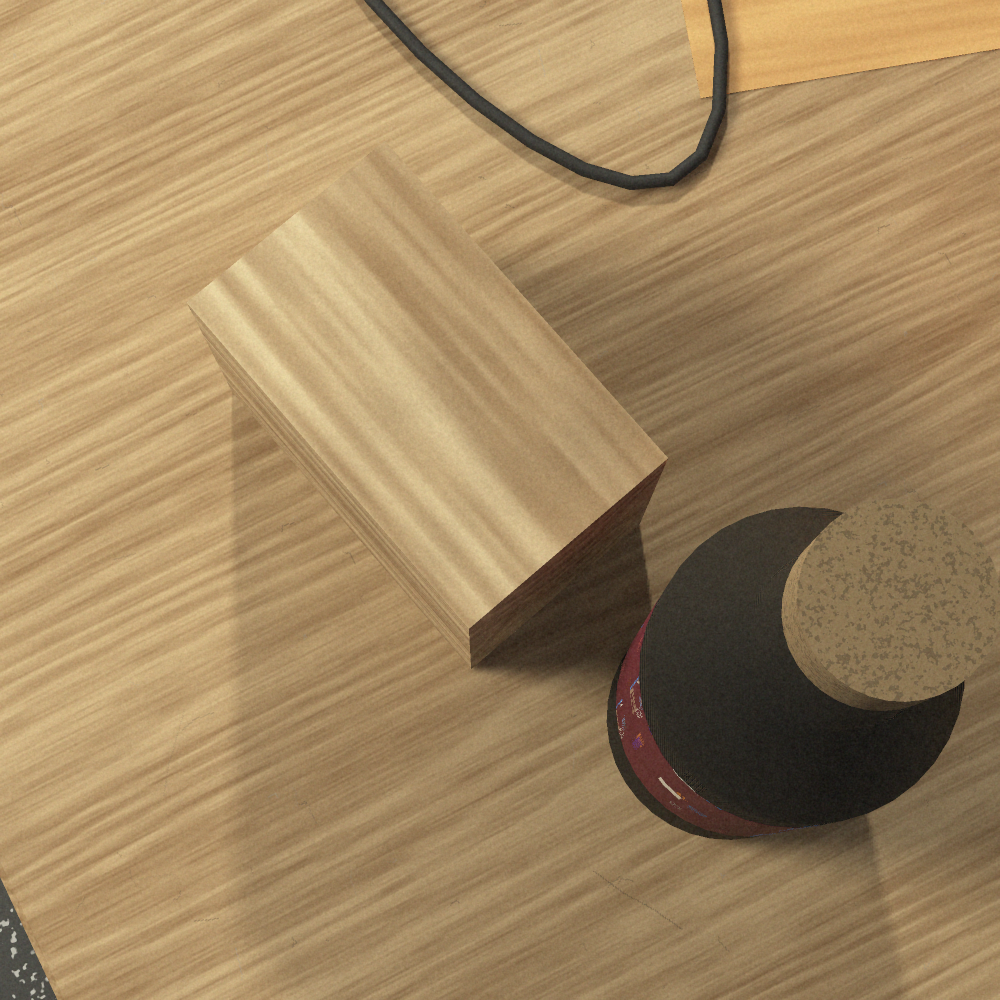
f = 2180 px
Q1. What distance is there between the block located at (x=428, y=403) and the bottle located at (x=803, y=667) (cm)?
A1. Approx. 16.0 centimetres.

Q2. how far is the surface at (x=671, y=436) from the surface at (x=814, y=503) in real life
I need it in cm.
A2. Approx. 4.0 centimetres.

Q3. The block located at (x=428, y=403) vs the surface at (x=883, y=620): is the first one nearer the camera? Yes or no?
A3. No.

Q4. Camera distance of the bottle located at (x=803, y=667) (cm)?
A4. Approx. 33.1 centimetres.

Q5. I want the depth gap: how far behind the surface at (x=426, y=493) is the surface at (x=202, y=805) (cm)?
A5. Approx. 7.4 centimetres.

